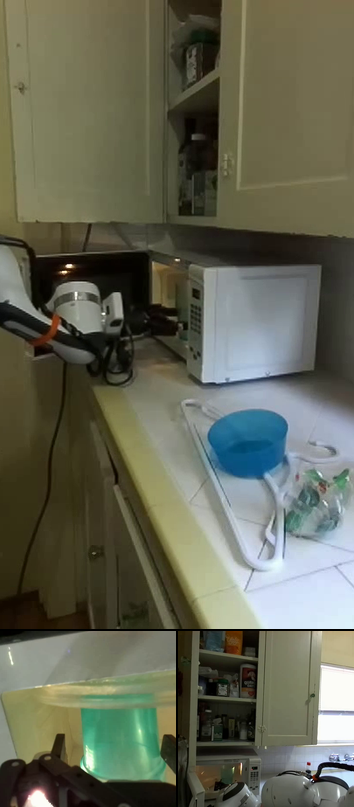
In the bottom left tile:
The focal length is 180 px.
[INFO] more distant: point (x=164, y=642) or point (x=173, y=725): point (x=173, y=725)
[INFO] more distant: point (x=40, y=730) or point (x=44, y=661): point (x=40, y=730)
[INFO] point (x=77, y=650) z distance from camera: 11.8 cm
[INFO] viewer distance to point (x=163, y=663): 11.9 cm
